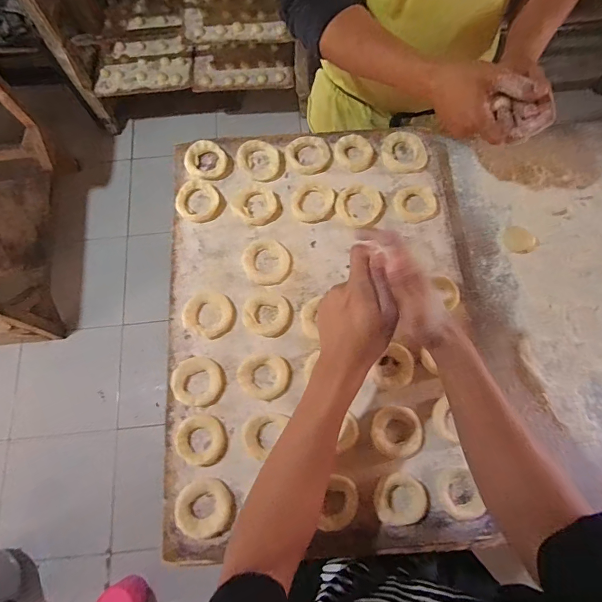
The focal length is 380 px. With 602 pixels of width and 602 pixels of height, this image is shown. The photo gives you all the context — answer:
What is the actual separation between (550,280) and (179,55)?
1730 millimetres

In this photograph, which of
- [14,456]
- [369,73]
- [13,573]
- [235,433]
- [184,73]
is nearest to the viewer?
[235,433]

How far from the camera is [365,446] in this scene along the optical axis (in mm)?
477

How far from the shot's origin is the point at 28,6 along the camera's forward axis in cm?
127.0

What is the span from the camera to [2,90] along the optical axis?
4.385ft

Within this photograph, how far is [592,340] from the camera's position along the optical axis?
0.56 m

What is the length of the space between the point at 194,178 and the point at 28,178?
136.8 cm

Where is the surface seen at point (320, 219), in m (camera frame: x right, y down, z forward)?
(0.030, -0.125, 0.577)

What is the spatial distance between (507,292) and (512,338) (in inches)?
2.91

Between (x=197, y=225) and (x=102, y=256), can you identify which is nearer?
(x=197, y=225)

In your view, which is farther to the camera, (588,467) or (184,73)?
(184,73)

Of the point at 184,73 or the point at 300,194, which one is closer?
the point at 300,194

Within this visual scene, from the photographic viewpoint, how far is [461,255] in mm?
611

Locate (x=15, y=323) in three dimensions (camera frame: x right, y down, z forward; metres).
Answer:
(-0.998, 0.077, 1.315)

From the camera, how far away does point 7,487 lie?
1.36 meters

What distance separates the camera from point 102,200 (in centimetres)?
169.4

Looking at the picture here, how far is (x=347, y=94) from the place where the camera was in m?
0.72

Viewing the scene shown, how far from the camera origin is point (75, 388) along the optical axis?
4.858 ft

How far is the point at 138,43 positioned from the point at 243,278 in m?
1.66

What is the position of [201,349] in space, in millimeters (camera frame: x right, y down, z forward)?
(-138, 68, 523)

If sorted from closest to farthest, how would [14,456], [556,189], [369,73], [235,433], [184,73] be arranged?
[235,433]
[369,73]
[556,189]
[14,456]
[184,73]

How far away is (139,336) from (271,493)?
136.4 centimetres

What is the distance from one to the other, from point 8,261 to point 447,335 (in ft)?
5.52
